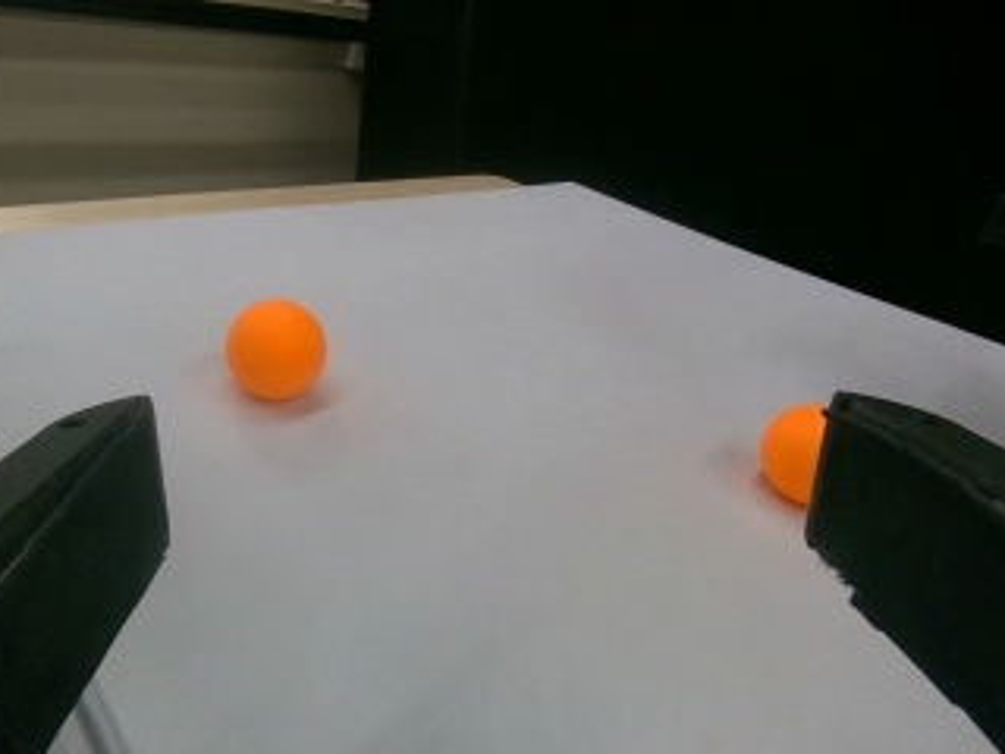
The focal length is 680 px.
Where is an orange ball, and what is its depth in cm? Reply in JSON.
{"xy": [277, 334], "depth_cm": 26.2}
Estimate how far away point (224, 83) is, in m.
1.581
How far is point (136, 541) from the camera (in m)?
0.077
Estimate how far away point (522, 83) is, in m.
1.247
